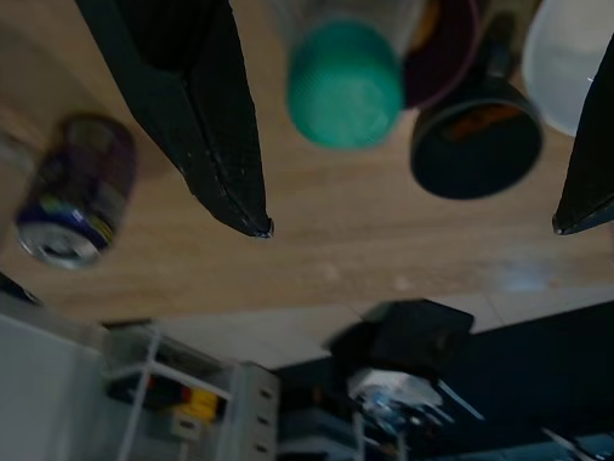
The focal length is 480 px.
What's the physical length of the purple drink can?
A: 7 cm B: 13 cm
B
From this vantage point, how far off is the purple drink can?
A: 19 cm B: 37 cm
B
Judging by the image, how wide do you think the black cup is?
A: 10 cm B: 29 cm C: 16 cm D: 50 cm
A
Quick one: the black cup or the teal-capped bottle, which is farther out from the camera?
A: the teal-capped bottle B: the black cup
B
